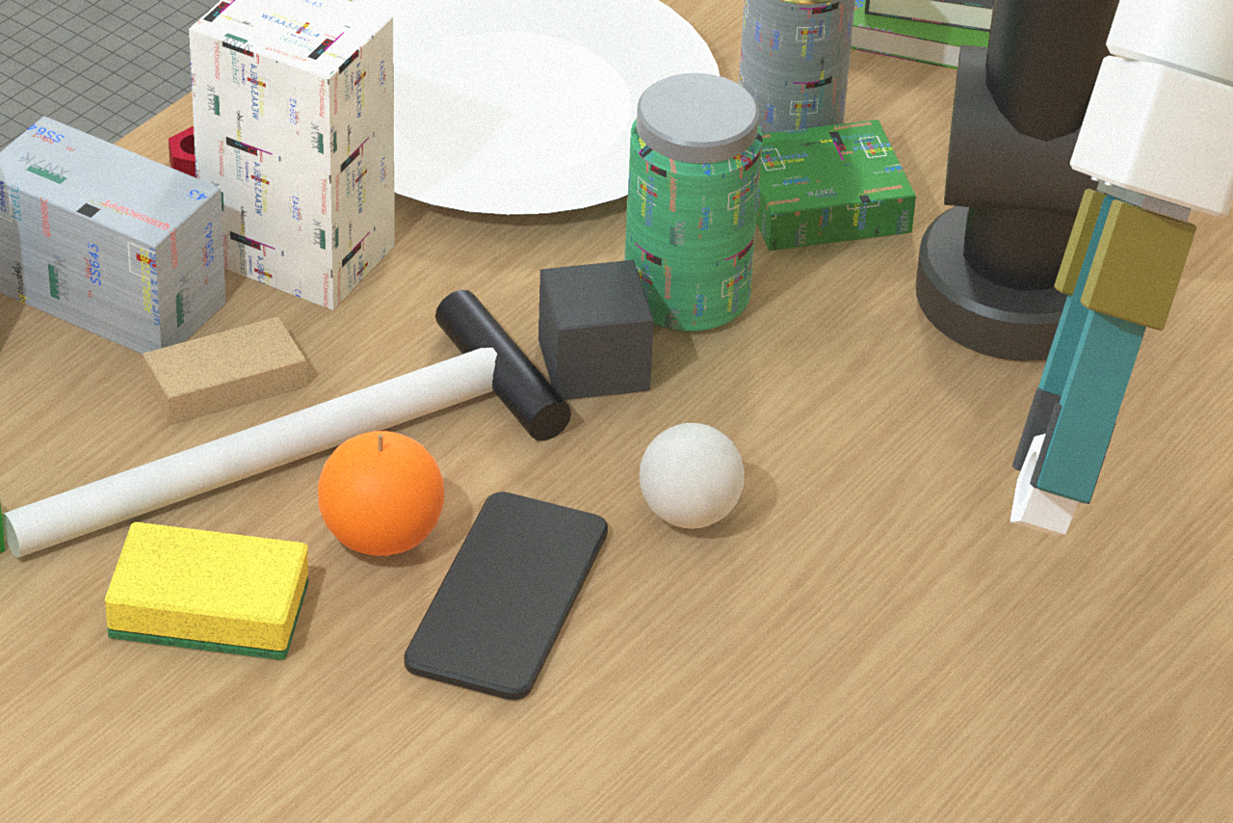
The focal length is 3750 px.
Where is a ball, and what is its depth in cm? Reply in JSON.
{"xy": [692, 475], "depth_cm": 199.6}
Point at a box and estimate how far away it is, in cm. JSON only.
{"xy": [831, 186], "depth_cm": 221.8}
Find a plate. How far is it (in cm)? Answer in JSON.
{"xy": [526, 96], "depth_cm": 231.5}
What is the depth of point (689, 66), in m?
2.33
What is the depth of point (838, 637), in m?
1.98
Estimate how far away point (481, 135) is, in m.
2.28
